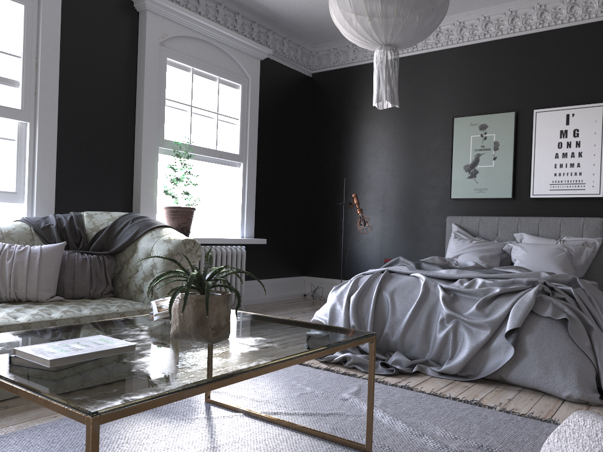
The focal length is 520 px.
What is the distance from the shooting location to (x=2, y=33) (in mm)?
4422

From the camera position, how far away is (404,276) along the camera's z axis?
4.60m

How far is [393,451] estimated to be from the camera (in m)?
2.43

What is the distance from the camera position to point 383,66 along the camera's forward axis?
3.33 metres

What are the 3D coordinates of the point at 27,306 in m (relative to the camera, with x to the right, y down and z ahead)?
(-1.85, 0.47, 3.53)

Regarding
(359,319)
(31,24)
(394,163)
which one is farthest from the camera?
(394,163)

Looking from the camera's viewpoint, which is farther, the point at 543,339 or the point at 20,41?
the point at 20,41

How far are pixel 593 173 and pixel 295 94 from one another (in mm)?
4189

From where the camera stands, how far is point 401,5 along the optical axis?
3.08 meters

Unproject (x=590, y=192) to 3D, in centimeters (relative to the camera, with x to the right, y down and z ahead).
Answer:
(325, -50, 587)

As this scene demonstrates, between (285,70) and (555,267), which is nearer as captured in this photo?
(555,267)

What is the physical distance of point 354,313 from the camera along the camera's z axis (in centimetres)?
430

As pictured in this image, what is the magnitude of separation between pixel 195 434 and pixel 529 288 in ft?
8.63

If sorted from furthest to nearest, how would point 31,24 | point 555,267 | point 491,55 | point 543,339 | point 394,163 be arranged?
1. point 394,163
2. point 491,55
3. point 555,267
4. point 31,24
5. point 543,339

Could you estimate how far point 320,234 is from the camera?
318 inches

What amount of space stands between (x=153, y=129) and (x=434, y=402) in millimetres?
4065

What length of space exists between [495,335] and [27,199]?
4044 mm

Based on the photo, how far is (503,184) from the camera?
6427 millimetres

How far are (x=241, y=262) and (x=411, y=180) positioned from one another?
2591 millimetres

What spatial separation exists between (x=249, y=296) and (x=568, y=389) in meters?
4.54

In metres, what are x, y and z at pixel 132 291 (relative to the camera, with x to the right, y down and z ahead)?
(-1.34, 0.44, 4.14)

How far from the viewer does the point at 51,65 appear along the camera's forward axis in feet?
15.5

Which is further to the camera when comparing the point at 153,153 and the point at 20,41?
the point at 153,153
